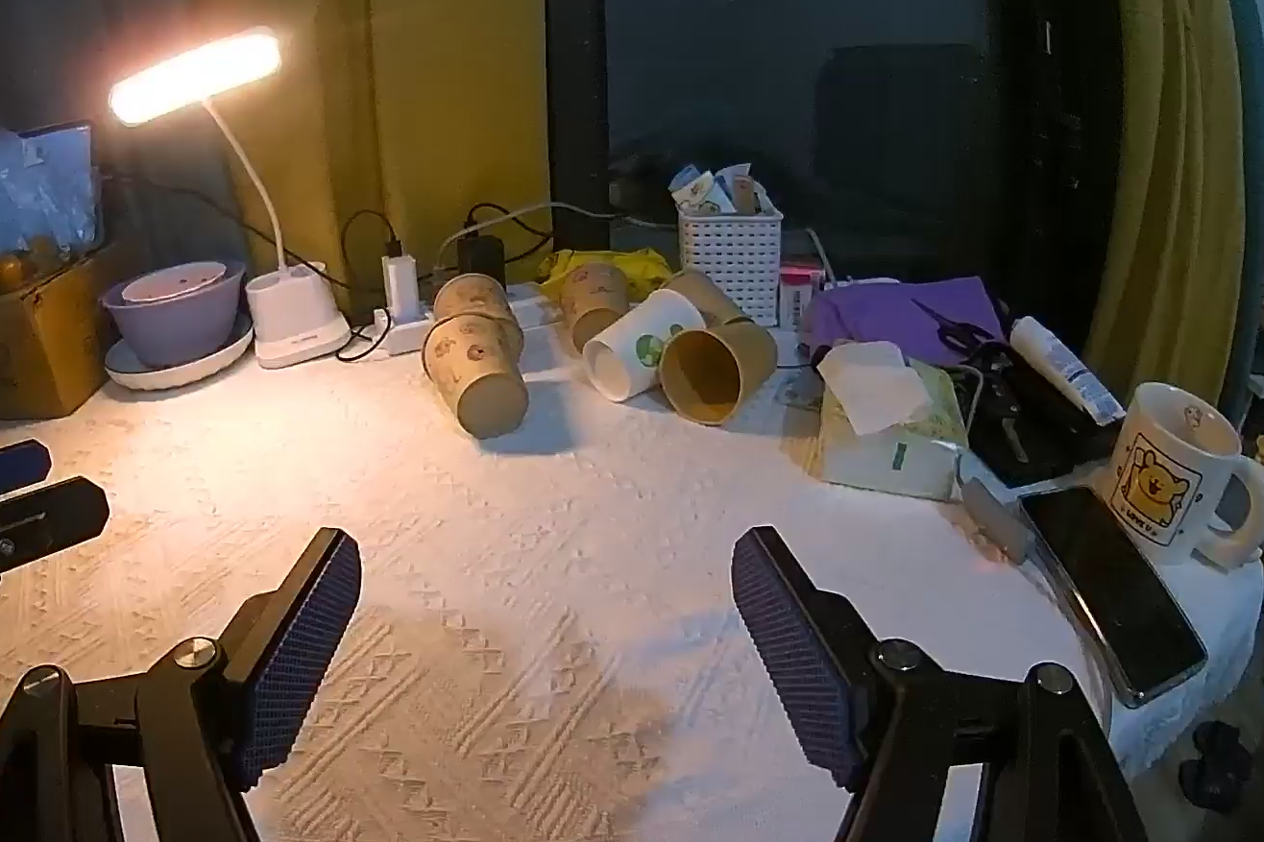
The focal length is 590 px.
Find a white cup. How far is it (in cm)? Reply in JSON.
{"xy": [620, 358], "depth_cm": 43.0}
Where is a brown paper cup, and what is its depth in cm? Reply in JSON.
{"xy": [466, 354], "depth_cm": 41.7}
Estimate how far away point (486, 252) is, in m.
0.582
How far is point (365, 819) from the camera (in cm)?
17.0
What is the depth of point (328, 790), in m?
0.180
